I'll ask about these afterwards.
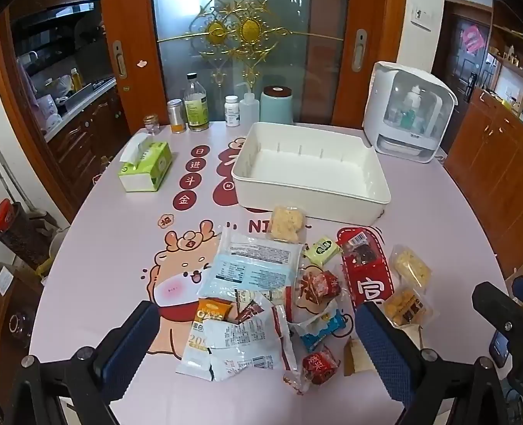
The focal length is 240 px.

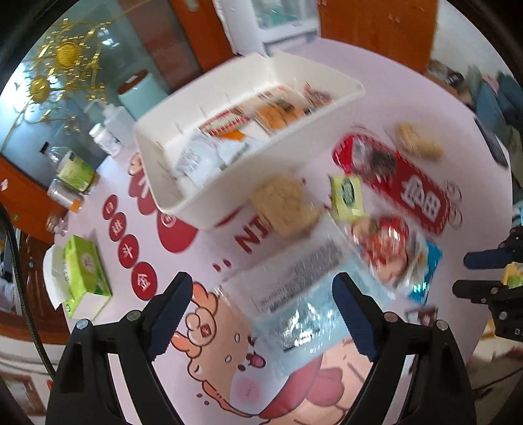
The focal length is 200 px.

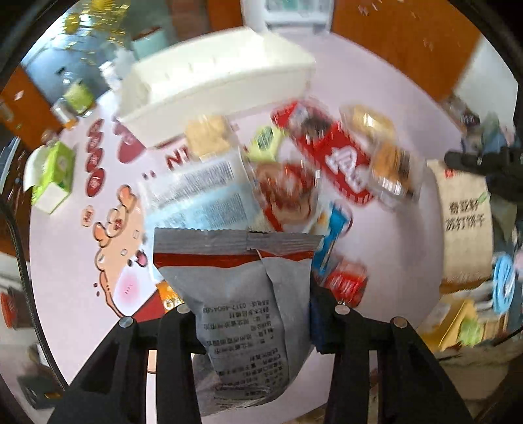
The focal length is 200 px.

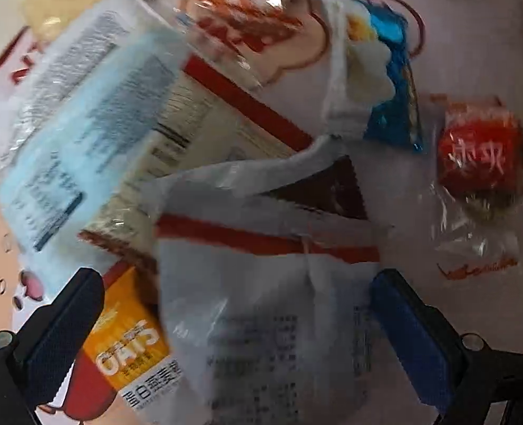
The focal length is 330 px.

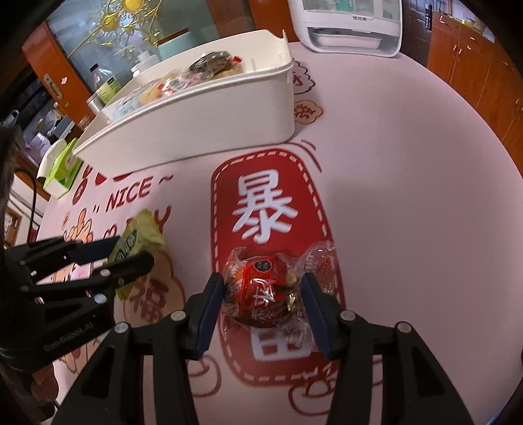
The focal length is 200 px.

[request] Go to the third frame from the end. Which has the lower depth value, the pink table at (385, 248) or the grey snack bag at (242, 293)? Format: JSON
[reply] {"result": "grey snack bag"}
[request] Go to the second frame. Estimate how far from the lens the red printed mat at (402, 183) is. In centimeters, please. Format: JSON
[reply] {"result_cm": 24.0}
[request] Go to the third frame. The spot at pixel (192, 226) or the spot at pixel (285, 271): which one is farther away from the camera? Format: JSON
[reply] {"result": "spot at pixel (192, 226)"}
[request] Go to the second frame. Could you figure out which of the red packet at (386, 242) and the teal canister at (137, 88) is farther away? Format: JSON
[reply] {"result": "teal canister"}
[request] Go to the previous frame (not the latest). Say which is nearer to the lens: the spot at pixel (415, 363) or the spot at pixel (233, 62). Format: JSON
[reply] {"result": "spot at pixel (415, 363)"}
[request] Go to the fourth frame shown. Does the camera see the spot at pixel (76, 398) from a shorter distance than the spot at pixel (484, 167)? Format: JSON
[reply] {"result": false}
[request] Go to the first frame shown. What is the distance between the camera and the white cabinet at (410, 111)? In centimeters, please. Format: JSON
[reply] {"result_cm": 58.1}
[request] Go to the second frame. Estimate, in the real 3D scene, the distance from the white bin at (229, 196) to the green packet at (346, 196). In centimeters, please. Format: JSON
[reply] {"result_cm": 14.5}
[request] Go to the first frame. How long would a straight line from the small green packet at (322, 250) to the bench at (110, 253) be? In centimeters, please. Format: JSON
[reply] {"result_cm": 42.4}
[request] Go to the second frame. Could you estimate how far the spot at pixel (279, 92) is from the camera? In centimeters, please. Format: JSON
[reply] {"result_cm": 33.8}
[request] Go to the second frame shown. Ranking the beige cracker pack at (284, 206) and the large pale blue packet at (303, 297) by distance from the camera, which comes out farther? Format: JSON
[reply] {"result": "beige cracker pack"}
